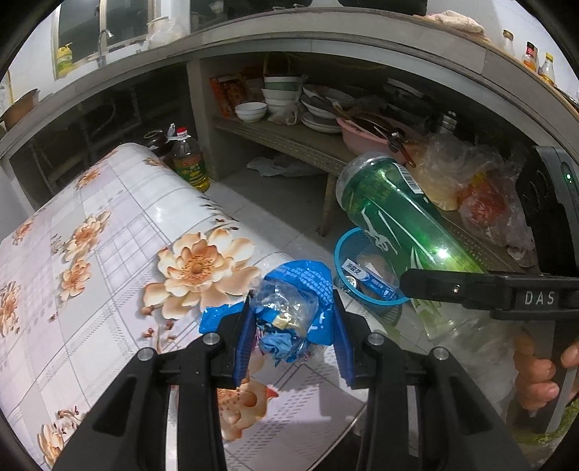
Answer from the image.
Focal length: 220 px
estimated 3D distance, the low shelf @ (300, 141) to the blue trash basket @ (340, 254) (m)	0.36
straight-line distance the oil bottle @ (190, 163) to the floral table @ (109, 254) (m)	0.80
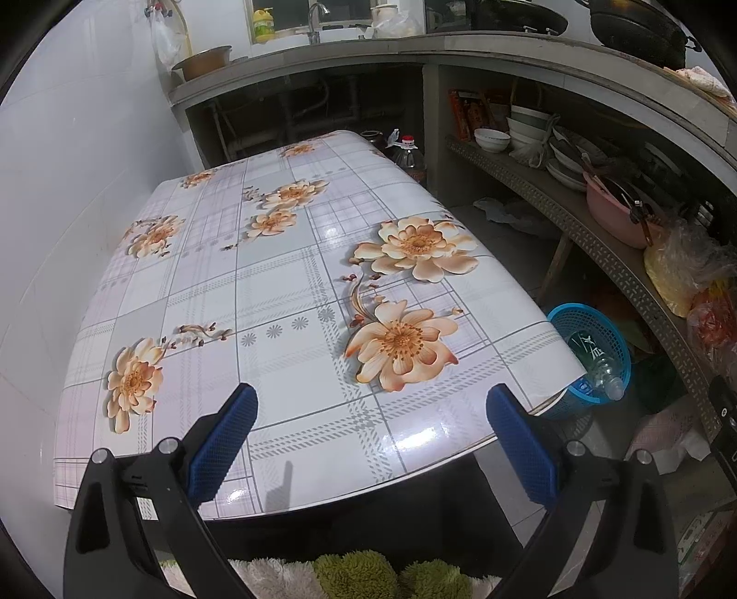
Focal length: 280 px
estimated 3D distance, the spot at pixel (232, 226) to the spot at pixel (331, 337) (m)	0.26
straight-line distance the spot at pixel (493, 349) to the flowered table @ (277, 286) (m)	0.20
